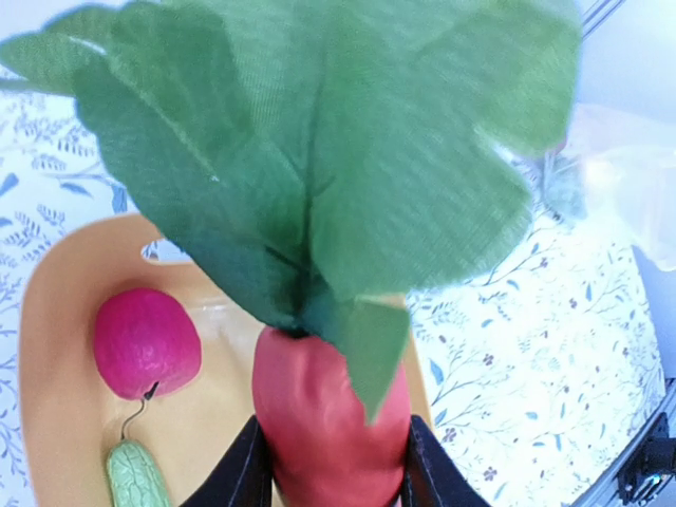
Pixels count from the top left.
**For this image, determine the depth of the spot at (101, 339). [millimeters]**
182 mm

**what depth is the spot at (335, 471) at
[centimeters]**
7 cm

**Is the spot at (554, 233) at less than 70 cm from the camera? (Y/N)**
Y

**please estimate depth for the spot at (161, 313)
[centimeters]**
20 cm

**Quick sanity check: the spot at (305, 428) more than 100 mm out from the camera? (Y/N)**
N

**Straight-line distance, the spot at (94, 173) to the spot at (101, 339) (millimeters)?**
174 mm

